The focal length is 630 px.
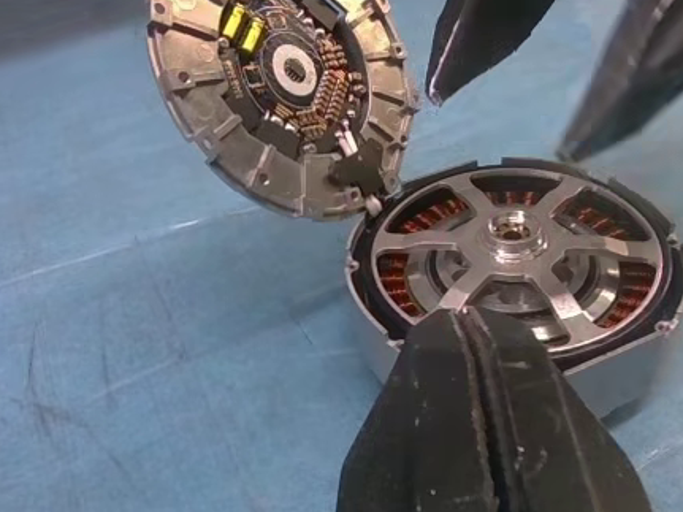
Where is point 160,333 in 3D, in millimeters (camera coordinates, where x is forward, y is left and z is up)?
(214, 60, -26)

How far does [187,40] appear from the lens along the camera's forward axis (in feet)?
0.56

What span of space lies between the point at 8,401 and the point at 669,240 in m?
0.20

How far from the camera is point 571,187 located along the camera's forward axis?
18.8 centimetres

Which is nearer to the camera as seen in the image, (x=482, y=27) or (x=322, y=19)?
(x=482, y=27)

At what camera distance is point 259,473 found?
0.17m

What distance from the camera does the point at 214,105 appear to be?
0.576 feet

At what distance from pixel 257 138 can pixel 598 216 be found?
103 mm

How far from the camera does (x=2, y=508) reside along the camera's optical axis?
0.17 m

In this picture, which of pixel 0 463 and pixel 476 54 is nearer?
pixel 476 54

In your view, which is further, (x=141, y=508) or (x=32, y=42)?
(x=32, y=42)

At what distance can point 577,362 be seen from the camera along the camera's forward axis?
142 millimetres

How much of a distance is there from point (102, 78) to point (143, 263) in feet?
0.63

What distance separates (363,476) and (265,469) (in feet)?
0.36

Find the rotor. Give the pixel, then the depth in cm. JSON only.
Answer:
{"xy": [514, 238], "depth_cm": 17.6}

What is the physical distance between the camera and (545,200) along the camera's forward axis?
0.610 ft

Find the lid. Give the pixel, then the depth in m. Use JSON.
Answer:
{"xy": [281, 61], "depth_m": 0.193}

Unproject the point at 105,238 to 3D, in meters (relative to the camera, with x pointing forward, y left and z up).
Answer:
(0.262, 0.095, 0.007)

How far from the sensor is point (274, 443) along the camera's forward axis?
0.574 feet
